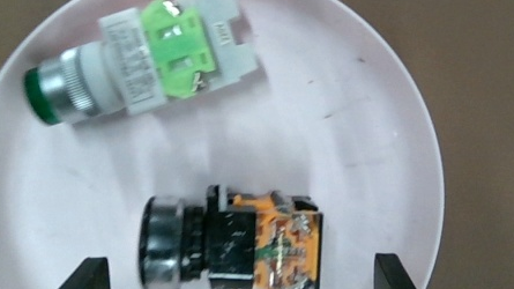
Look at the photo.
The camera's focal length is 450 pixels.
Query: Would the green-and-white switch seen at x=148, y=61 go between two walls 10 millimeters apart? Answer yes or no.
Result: no
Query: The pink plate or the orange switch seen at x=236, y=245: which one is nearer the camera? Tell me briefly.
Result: That would be the orange switch.
